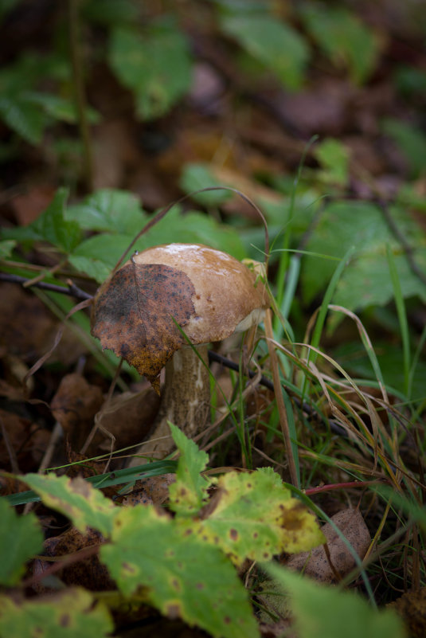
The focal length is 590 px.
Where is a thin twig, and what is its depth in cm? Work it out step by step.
Pixel: (280, 399)
Opposite edges: (266, 311), (296, 485)
Apparent size = sqrt((296 - 266)**2 + (485 - 311)**2) = 177 px
Real size ~ 8.3 cm
Depth = focal length * real size / apparent size = 590 * 8.3 / 177 = 27.7 cm
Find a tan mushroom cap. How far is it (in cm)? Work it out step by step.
Pixel: (213, 288)
Opposite edges: (160, 245), (254, 323)
Apparent size = sqrt((254 - 160)**2 + (323 - 245)**2) = 122 px
Real size ~ 5.5 cm
Depth = focal length * real size / apparent size = 590 * 5.5 / 122 = 26.6 cm
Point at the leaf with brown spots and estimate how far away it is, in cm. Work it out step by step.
Pixel: (257, 518)
Opposite edges: (182, 525), (319, 530)
Apparent size = sqrt((319 - 182)**2 + (530 - 525)**2) = 137 px
Real size ~ 5.2 cm
Depth = focal length * real size / apparent size = 590 * 5.2 / 137 = 22.4 cm
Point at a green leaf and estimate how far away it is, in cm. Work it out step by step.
Pixel: (162, 233)
Opposite edges: (69, 256), (233, 228)
Apparent size = sqrt((233 - 69)**2 + (256 - 228)**2) = 166 px
Real size ~ 9.9 cm
Depth = focal length * real size / apparent size = 590 * 9.9 / 166 = 35.2 cm
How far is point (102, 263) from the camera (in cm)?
32.7
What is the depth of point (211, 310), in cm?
25.5
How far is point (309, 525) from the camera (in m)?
0.222
